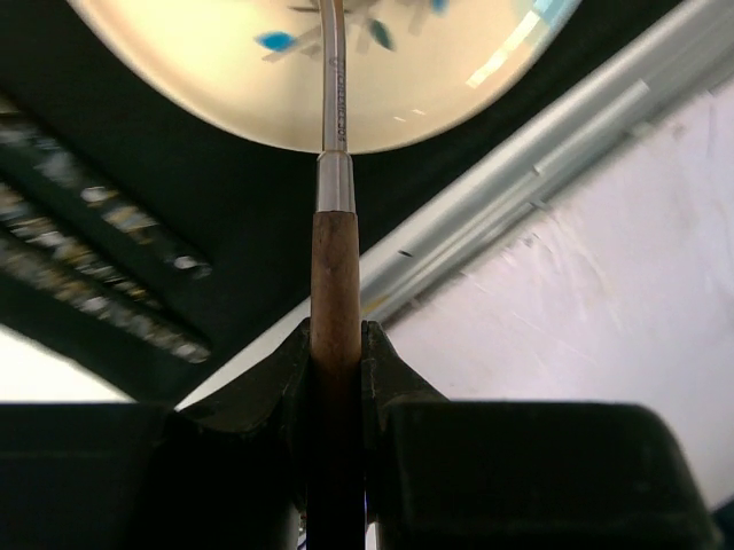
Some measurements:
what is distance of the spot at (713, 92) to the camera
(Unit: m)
0.241 meters

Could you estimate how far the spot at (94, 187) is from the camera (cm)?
17.4 centimeters

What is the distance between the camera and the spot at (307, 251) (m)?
0.222 meters

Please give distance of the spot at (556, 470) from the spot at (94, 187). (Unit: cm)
19.1 centimeters

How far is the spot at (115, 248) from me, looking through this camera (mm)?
192 millimeters

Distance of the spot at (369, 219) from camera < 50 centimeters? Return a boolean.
true

